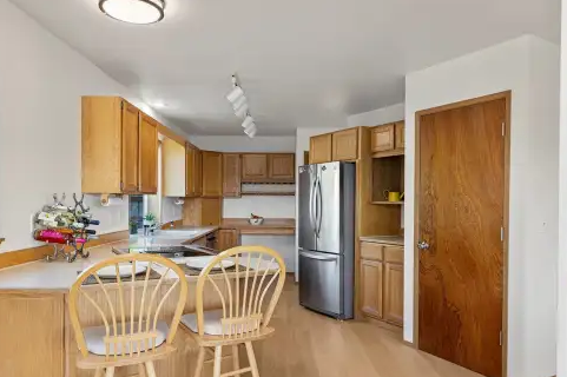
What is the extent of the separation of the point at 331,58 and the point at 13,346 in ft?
9.40

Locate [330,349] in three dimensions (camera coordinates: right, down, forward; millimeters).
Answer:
(412, 1412, 3677)

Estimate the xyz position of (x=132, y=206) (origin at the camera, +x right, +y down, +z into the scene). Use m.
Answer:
(-1.69, 0.21, 4.75)

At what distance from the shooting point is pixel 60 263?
2740mm

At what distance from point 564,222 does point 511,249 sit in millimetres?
1647

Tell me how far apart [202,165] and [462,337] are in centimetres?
458

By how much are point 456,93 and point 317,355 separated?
2.42m

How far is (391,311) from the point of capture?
14.0ft

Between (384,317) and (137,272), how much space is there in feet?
9.44

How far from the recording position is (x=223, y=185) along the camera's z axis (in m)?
6.94

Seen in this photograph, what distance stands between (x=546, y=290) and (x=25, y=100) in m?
3.71

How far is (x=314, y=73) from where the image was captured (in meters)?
3.84

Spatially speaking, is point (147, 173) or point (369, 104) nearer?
point (147, 173)

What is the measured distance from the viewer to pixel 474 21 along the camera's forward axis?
2.75m

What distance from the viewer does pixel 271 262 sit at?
8.12ft

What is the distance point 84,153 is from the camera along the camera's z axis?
10.9 feet

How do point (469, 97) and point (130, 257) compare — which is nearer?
point (130, 257)

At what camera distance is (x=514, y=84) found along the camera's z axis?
9.98 feet

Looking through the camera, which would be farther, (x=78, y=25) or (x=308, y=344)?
(x=308, y=344)

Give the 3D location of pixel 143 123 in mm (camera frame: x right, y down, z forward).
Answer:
(-1255, -581, 3826)

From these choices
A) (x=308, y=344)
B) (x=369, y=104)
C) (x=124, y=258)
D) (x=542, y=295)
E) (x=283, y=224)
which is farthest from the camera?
(x=283, y=224)

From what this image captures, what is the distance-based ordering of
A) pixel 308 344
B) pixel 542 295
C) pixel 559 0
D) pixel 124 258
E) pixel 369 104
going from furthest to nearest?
pixel 369 104, pixel 308 344, pixel 542 295, pixel 559 0, pixel 124 258

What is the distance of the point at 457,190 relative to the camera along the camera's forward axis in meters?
3.40
